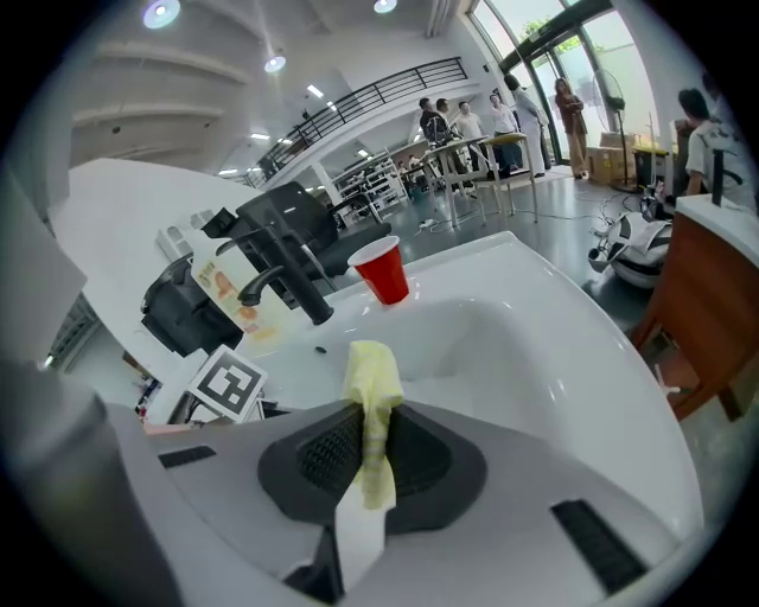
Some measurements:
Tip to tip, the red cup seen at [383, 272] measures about 9.3 cm.
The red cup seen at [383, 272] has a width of 5.6 cm.
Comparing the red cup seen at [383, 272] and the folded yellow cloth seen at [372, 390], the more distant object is the red cup.
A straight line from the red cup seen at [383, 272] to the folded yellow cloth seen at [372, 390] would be 15.3 cm long.
